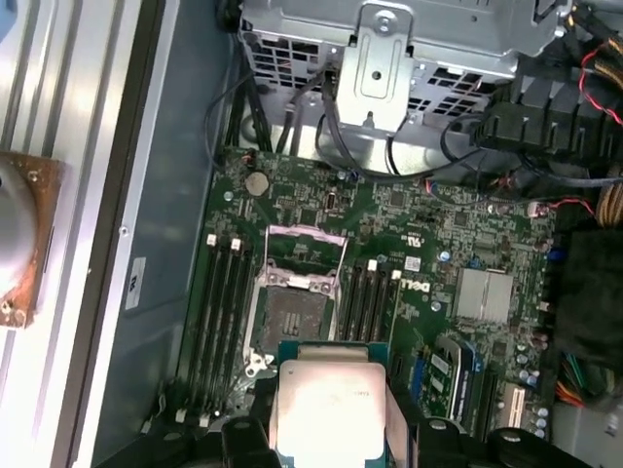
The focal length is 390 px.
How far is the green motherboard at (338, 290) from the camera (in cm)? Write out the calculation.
True size: about 30.3 cm
Opposite edges: (194, 278), (540, 309)
Size in pixels = sqrt((540 - 194)^2 + (309 - 278)^2) = 347 px
Depth = focal length * true size / size in pixels = 390 * 30.3 / 347 = 34.1 cm
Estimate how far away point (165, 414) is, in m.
0.32
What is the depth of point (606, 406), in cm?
28.1
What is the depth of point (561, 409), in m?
0.32
